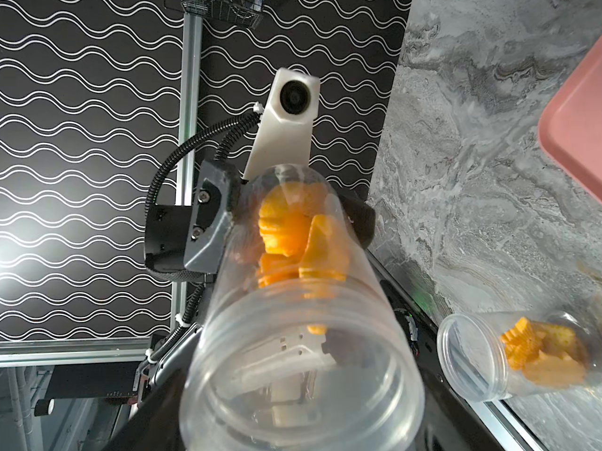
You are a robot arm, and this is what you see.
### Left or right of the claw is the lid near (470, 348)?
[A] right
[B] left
[A]

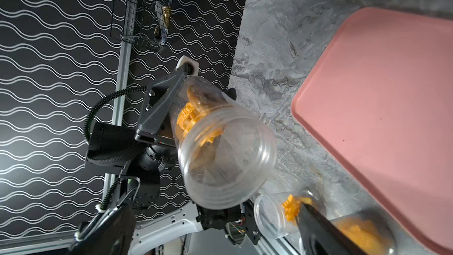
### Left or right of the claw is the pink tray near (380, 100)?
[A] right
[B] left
[A]

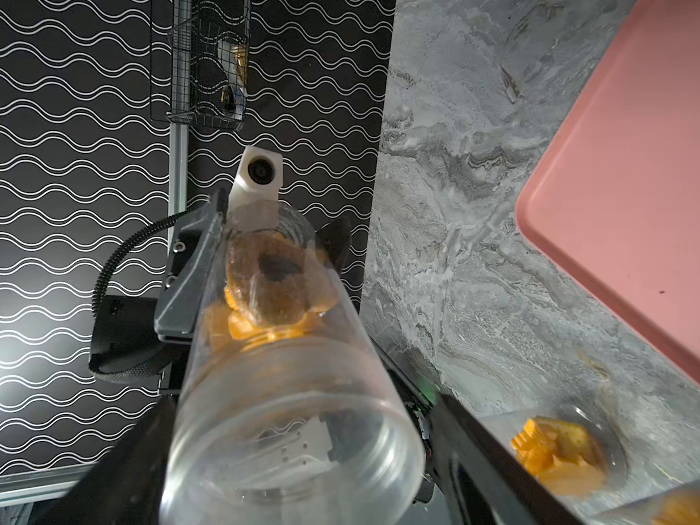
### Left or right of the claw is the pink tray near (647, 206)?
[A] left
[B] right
[B]

